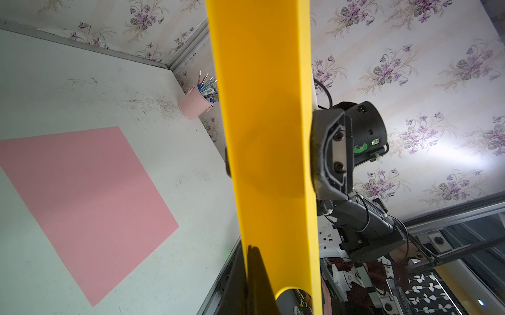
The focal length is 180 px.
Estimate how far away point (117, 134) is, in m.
0.457
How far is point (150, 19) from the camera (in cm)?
58.9
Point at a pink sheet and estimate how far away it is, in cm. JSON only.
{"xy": [77, 175], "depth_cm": 35.1}
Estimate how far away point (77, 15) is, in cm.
46.1
